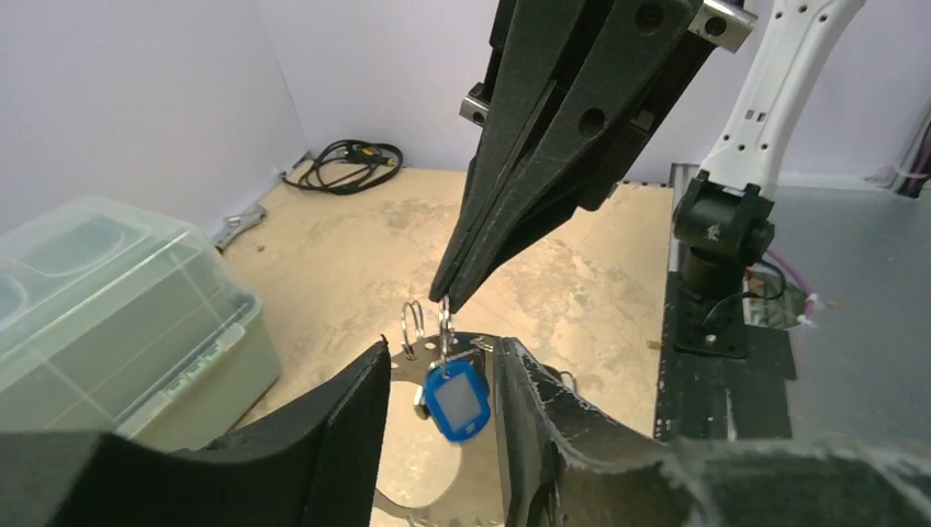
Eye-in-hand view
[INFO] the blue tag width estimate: 2.1 cm
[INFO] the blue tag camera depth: 15.7 cm
